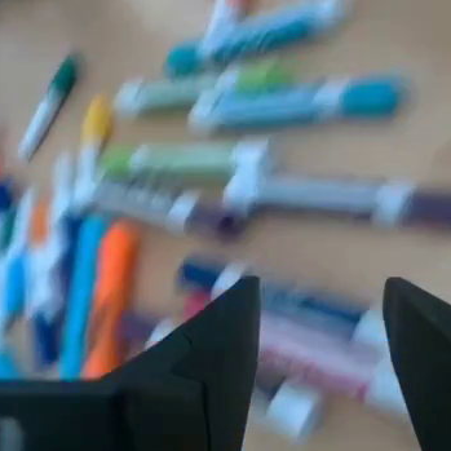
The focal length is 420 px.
Is the blue marker at pixel (362, 97)'s pixel x-coordinate less than half the image width? No.
Pulled directly away from the camera, would the blue marker at pixel (362, 97) lead the way ahead of the green marker at pixel (63, 79)? No.
If the green marker at pixel (63, 79) and the blue marker at pixel (362, 97) were towed in a line straight toward the camera, would the blue marker at pixel (362, 97) be in front? Yes.
Which edge of the image, right or left, should be trimmed inward to remove the blue marker at pixel (362, 97) while keeping the yellow marker at pixel (98, 115)? Right.
If this picture were projected onto a translucent screen, which side would the yellow marker at pixel (98, 115) be on for someone watching from behind it: right or left? Right.
